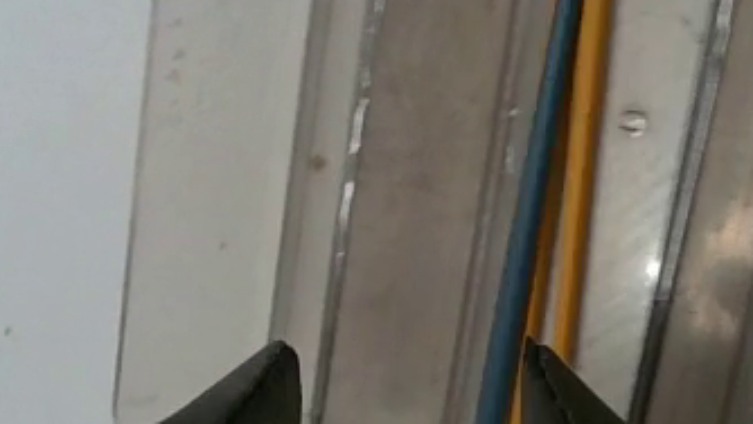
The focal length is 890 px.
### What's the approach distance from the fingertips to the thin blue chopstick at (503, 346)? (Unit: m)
Depth-wise, along the approach, the thin blue chopstick at (503, 346) lies in front of the fingers by 0.057m.

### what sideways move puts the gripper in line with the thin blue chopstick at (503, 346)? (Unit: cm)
I need to move sideways to line up with the thin blue chopstick at (503, 346), and the move is 2.2cm right.

